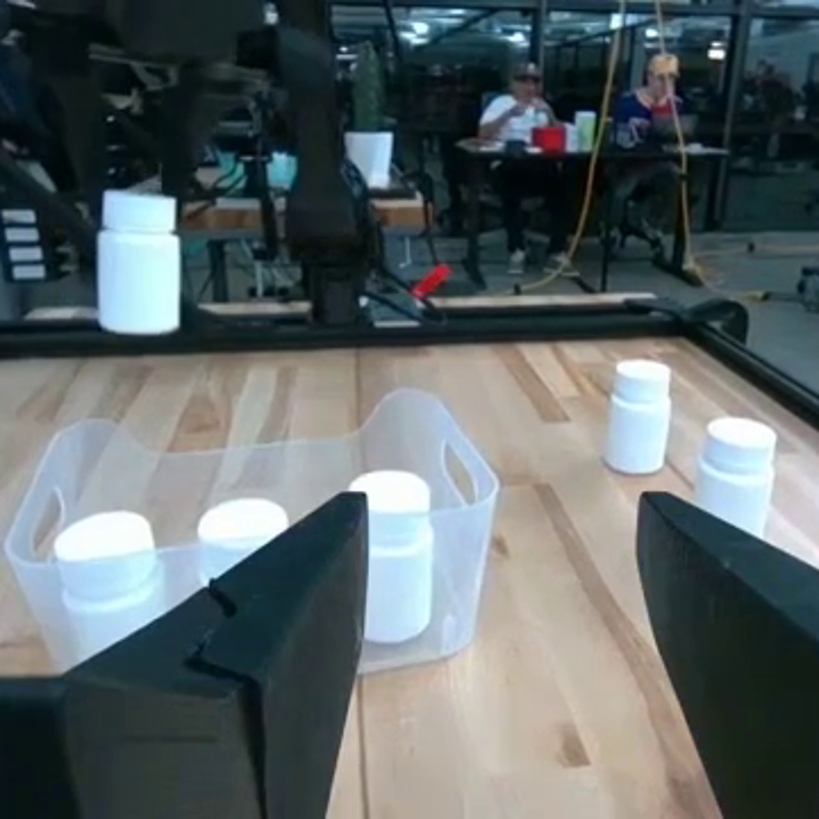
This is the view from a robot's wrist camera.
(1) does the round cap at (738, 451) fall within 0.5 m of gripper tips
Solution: Yes.
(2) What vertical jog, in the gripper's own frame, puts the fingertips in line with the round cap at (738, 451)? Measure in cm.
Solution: 10.3 cm down.
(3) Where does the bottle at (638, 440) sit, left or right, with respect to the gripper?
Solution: Right.
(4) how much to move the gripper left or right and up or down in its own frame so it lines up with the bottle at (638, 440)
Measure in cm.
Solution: 11.8 cm to the right, then 13.9 cm down.
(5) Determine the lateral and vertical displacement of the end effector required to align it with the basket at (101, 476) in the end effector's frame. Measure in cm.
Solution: 20.1 cm to the left, then 12.1 cm down.
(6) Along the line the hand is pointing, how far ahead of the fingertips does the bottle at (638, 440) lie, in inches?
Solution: 14.4 in.
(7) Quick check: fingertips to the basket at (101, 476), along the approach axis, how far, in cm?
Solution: 27.0 cm.
